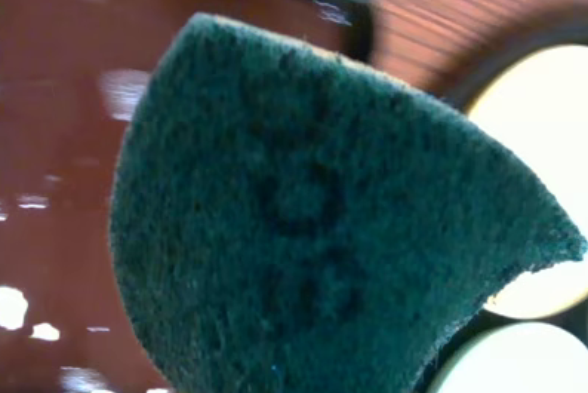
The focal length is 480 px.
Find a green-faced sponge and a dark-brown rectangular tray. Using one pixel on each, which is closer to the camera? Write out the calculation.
Green-faced sponge: pixel (319, 261), depth: about 6.3 cm
Dark-brown rectangular tray: pixel (24, 202), depth: about 23.9 cm
Comparison: 6.3 < 23.9
Answer: green-faced sponge
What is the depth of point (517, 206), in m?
0.07
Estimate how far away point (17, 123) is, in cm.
22.9
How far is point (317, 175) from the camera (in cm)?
6.3
